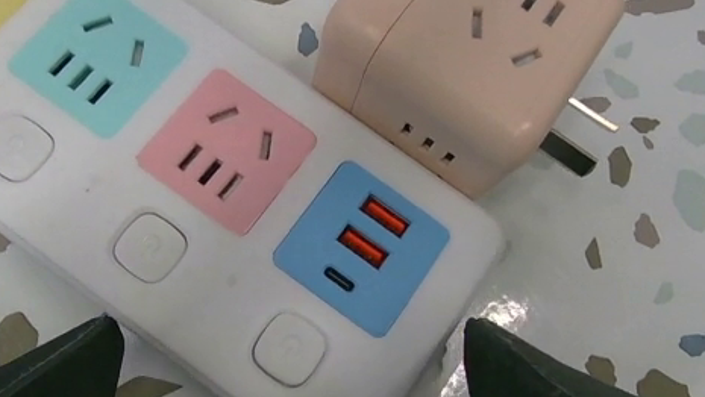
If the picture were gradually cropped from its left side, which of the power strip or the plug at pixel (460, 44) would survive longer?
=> the plug
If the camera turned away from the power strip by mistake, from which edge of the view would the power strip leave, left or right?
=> left
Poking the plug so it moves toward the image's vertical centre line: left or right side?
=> right
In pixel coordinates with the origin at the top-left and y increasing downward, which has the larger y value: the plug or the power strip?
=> the power strip
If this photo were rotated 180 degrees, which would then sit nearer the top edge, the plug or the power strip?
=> the power strip
